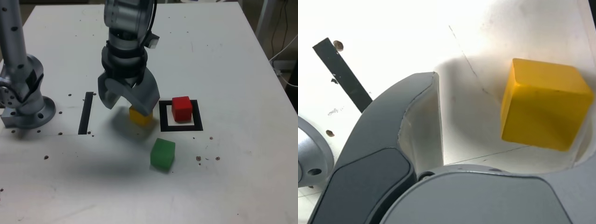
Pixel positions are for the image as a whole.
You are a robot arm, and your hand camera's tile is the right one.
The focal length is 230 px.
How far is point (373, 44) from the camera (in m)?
0.175
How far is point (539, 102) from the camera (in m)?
0.124
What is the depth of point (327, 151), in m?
0.246
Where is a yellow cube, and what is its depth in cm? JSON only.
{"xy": [545, 103], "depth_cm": 12.4}
